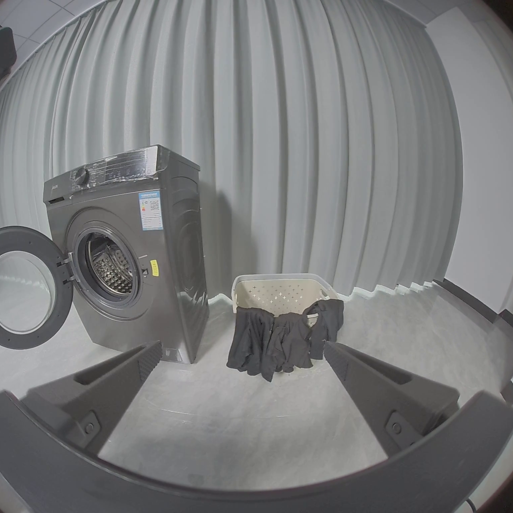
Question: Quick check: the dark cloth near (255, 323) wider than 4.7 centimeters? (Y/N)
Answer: Y.

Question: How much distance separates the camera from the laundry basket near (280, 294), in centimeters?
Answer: About 78.4 centimeters.

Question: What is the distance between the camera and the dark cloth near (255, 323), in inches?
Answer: About 20.2 inches.

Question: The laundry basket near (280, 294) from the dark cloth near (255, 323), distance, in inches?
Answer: About 12.1 inches.

